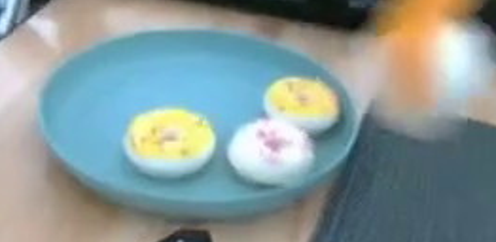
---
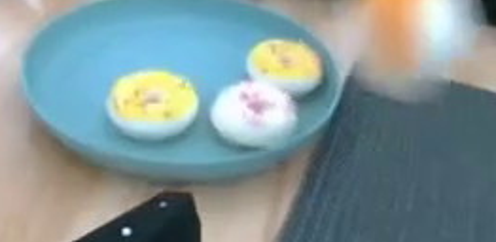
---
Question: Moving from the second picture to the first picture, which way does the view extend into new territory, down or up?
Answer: up

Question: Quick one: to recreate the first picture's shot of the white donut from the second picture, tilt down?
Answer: no

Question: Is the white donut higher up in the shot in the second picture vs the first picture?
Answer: yes

